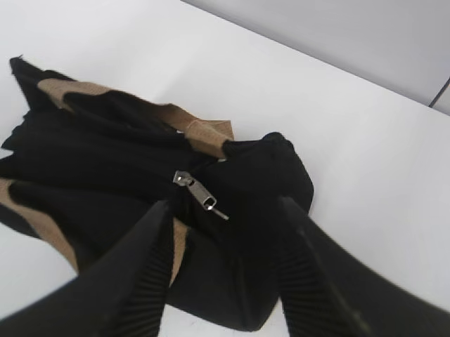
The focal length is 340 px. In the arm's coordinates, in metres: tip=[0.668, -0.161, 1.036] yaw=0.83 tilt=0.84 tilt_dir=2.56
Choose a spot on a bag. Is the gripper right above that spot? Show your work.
Bag: pixel (105, 161)
Spot straight below the gripper: (245, 256)
Offset right in the picture ~ -0.090 m
Offset up in the picture ~ 0.061 m
Picture right, in the arm's axes = (cos(yaw), sin(yaw)) = (cos(0.83), sin(0.83)) = (0.675, 0.738)
Picture up, in the arm's axes = (-sin(yaw), cos(yaw)) = (-0.738, 0.675)
Move = offset right * picture right + offset up * picture up = -0.090 * (0.675, 0.738) + 0.061 * (-0.738, 0.675) = (-0.106, -0.025) m
Target = tip + move = (0.668, -0.161) + (-0.106, -0.025) = (0.562, -0.186) m
Distance to move = sqrt((-0.106)**2 + (-0.025)**2) = 0.109 m
Lined up (within 0.02 m)? 0.109 >= 0.02, so no
